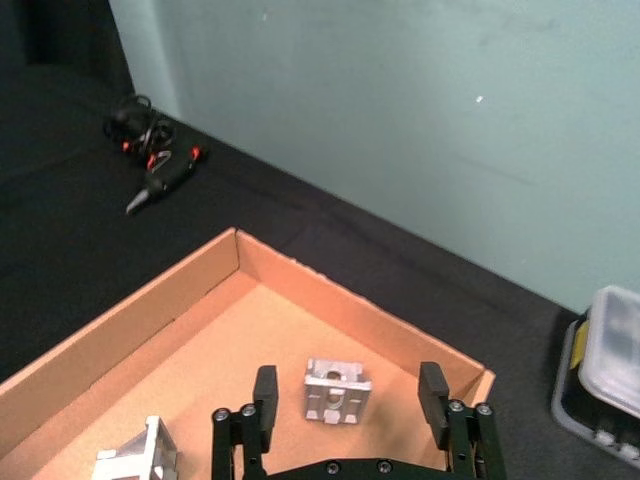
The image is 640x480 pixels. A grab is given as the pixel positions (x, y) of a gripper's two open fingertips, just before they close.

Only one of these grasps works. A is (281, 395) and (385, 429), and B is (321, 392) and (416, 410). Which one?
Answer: A

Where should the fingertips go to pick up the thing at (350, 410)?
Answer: [[293, 453], [364, 373]]

